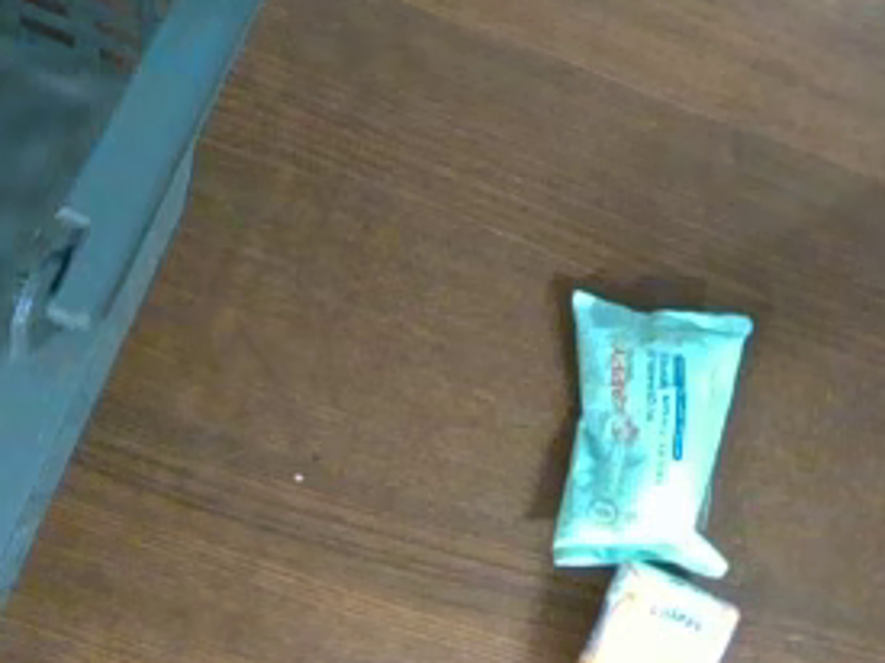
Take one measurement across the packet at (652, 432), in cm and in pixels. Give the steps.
Real span ≈ 11.4 cm
Opposite edges: (642, 558), (662, 315)
Span in pixels = √((662 − 642)² + (558 − 315)²) = 244 px
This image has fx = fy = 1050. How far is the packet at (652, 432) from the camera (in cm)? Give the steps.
Distance from the camera = focal length × real span ÷ span in pixels = 1050 × 11.4 ÷ 244 = 49.1 cm
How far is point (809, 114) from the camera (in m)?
0.564
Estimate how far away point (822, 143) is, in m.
0.562
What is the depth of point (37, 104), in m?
0.481
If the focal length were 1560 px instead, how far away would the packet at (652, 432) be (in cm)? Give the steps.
Distance from the camera = focal length × real span ÷ span in pixels = 1560 × 11.4 ÷ 244 = 72.9 cm
